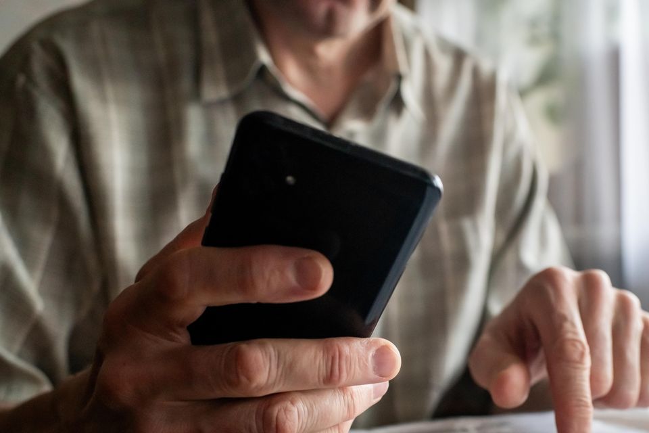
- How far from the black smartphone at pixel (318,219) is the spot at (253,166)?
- roughly 30 millimetres
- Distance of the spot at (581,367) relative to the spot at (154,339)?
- roughly 212 millimetres
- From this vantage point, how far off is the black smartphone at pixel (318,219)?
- roughly 315 millimetres
